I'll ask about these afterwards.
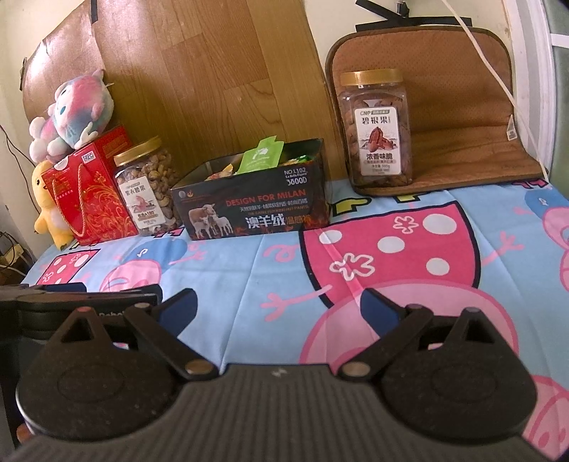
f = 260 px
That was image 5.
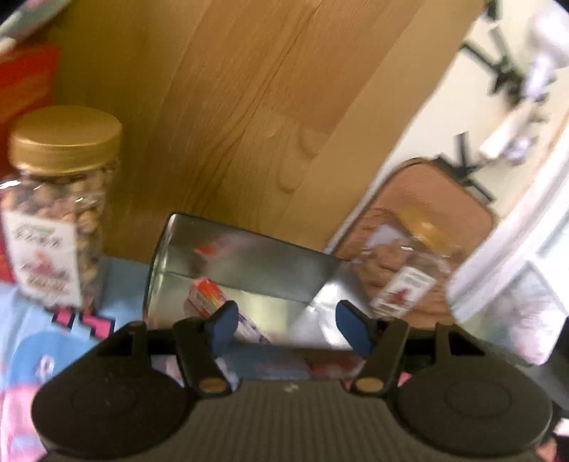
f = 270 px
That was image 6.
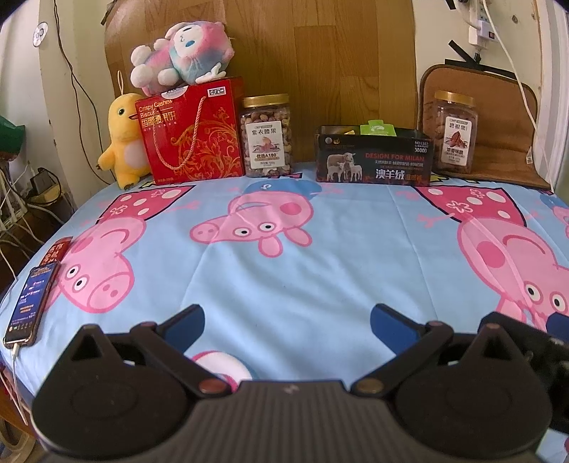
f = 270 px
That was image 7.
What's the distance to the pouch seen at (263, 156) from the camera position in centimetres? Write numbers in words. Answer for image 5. thirty-five centimetres
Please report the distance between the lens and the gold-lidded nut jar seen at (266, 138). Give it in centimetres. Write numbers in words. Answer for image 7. forty-four centimetres
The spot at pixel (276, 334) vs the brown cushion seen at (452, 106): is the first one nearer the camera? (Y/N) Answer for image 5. Y
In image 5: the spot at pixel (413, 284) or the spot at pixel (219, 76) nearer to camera the spot at pixel (413, 284)
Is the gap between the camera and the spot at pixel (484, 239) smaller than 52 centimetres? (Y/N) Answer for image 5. Y
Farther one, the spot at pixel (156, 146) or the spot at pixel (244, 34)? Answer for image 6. the spot at pixel (156, 146)
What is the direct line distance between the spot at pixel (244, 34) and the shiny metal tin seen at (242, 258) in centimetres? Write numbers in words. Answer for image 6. twenty-two centimetres
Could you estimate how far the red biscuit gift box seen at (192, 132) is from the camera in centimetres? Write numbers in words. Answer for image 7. forty-four centimetres
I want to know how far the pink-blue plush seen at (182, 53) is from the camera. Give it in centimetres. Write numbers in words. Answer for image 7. thirty-six centimetres
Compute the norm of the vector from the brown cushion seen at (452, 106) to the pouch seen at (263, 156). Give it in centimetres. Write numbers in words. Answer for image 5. thirty-four centimetres
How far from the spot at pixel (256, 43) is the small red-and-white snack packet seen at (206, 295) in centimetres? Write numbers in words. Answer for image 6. twenty-four centimetres
